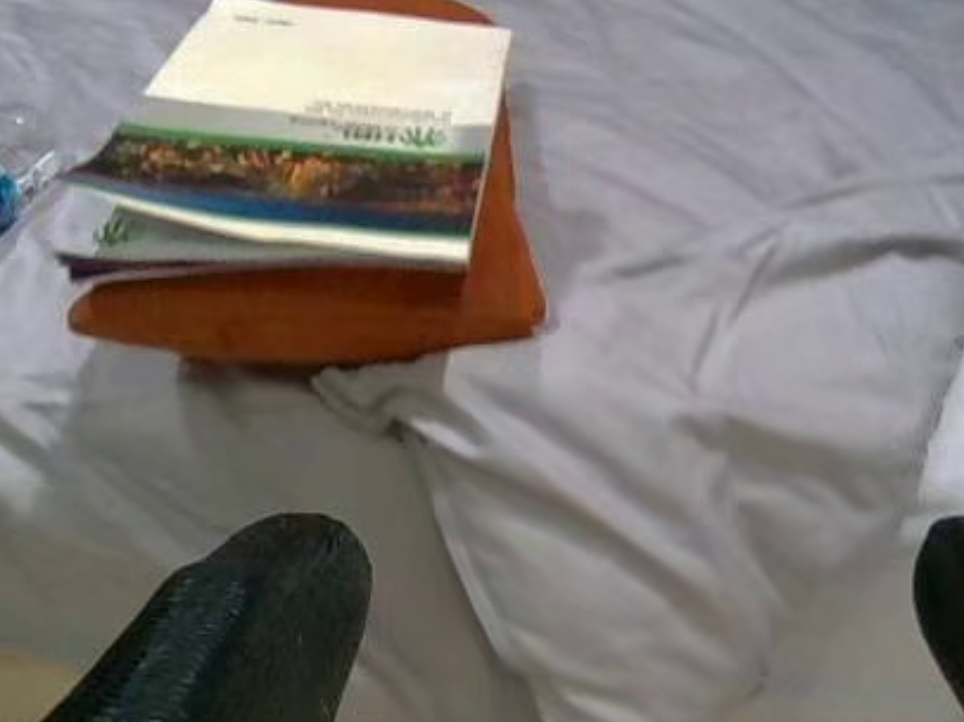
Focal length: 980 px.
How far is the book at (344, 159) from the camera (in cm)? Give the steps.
Real span: about 19.5 cm
Endpoints: (115, 132), (485, 176)
Span in pixels = sqrt((485 - 115)^2 + (176 - 132)^2) = 373 px
Depth = focal length * real span / span in pixels = 980 * 19.5 / 373 = 51.2 cm
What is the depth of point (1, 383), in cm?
55.2
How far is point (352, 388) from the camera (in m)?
0.52
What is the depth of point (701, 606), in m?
0.48
